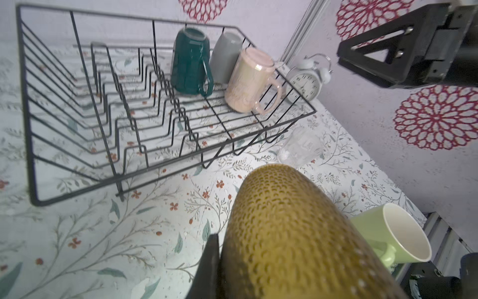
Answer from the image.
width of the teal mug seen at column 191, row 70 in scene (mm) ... 78
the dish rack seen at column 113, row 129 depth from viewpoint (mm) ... 304
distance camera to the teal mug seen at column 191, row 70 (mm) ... 350
